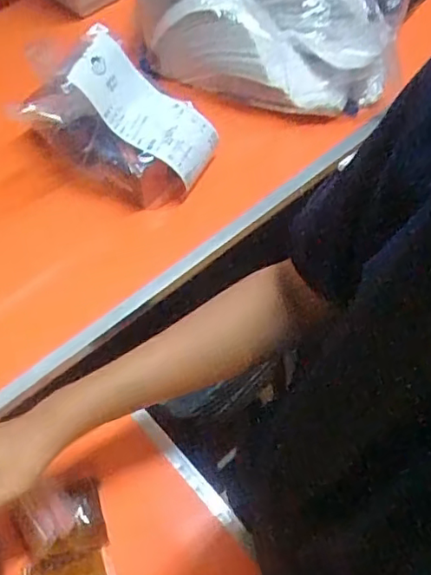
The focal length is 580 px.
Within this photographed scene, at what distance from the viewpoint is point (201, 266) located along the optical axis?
25.18 inches

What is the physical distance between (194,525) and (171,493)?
0.040 m

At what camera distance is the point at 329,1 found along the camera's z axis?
72.8 cm

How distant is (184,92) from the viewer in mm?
747

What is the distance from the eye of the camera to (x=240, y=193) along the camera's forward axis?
0.774 m

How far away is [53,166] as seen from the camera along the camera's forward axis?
660 millimetres

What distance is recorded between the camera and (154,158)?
627mm

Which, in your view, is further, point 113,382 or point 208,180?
point 208,180

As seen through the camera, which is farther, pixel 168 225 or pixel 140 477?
pixel 168 225

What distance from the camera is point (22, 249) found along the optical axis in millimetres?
678

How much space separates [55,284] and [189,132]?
0.795 ft

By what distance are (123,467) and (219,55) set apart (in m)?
0.485

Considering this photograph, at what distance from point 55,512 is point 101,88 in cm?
42.1

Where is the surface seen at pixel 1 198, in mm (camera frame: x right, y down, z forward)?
(-249, -103, 681)

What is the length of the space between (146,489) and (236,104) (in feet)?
1.521

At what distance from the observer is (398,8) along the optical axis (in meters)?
0.705

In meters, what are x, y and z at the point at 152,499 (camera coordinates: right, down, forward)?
(-0.065, 0.218, 0.584)

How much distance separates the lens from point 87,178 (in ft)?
2.150

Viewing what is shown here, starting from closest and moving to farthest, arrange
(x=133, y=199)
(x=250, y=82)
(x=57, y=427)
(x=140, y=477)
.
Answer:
(x=57, y=427)
(x=140, y=477)
(x=133, y=199)
(x=250, y=82)

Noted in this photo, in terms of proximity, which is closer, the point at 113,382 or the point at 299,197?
the point at 113,382

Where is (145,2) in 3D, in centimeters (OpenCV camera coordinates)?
(-8.2, -32.8, 69.9)

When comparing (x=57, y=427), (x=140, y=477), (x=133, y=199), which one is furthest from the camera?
(x=133, y=199)

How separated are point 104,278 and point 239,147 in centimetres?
23.9
